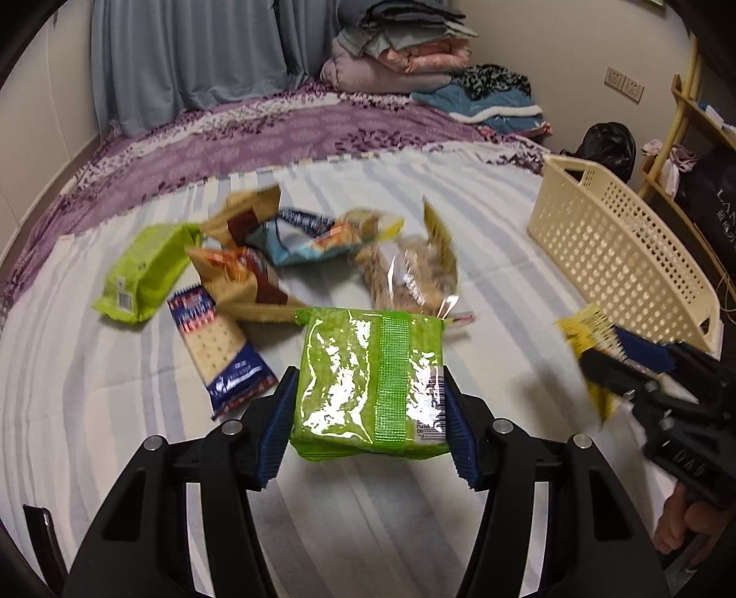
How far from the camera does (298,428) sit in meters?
0.089

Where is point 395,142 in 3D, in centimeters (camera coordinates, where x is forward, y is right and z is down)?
(68.1, 8.3, -43.2)

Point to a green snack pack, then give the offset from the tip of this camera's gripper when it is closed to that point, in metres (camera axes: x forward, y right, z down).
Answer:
(368,382), offset (-0.031, 0.002, -0.005)

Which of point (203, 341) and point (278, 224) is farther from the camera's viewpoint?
point (278, 224)

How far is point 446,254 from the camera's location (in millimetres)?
210

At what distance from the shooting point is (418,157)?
2.004 feet

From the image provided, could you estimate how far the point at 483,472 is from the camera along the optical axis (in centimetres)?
6.0

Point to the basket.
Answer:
(617, 249)

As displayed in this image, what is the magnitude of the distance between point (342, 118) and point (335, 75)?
48.4 centimetres

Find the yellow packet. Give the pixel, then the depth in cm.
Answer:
(587, 336), 12.9 cm

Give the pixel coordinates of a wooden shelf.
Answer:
(690, 111)

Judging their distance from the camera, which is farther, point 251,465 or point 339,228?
point 339,228

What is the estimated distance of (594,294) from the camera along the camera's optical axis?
0.234m

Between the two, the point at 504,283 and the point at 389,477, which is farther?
the point at 504,283

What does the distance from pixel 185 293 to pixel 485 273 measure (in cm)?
28.1

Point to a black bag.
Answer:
(607, 147)

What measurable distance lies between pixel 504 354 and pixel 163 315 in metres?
0.304

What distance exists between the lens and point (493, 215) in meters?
0.335

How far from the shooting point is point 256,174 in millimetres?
523

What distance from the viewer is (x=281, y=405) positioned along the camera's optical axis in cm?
8.8

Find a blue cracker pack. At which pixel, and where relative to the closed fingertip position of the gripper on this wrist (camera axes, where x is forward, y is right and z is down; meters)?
(221, 341), offset (0.057, -0.105, -0.006)

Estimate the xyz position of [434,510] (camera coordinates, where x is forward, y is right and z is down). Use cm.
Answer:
(13.7, 4.3, 13.0)

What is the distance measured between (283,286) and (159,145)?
94.9cm
